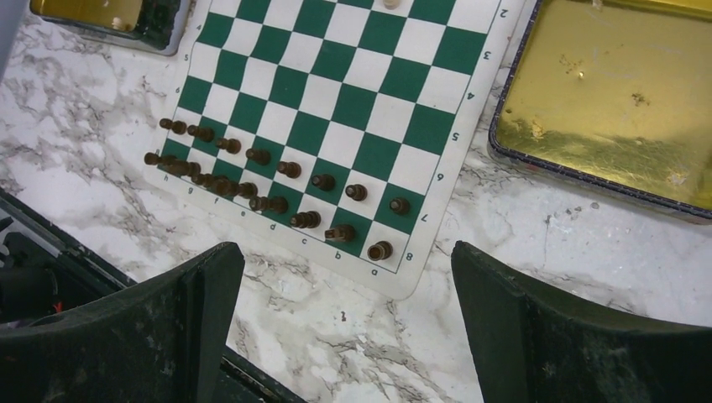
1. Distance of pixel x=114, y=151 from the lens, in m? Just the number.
0.437
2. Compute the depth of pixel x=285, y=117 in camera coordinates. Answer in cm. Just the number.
36.5
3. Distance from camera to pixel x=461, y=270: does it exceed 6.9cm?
yes
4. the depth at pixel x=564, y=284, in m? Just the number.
0.286
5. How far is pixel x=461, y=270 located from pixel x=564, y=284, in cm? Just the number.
19.8
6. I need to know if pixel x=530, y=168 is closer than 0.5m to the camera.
yes
